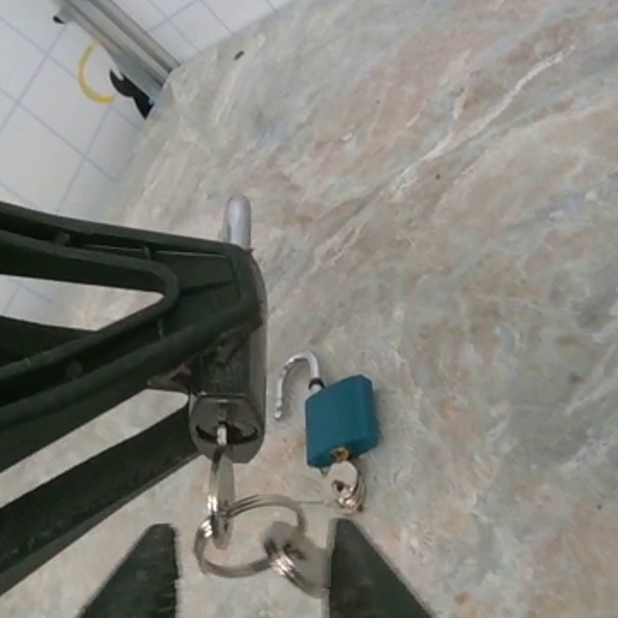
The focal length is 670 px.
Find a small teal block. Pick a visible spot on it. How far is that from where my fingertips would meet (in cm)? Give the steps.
Where the fingertips would meet: pixel (252, 558), depth ≈ 9.5 cm
Small teal block: pixel (340, 414), depth ≈ 31.5 cm
Forward = object depth - fingertip depth = 31.5 - 9.5 = 22.0 cm
Right of the fingertips ≈ 4.6 cm
Down from the fingertips ≈ 1.3 cm
Total distance = √(forward² + right² + down²) = √(22.0² + 4.6² + 1.3²) = 22.5 cm
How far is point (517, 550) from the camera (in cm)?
24.1
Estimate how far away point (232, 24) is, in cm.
74.8
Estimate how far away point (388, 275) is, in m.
0.361
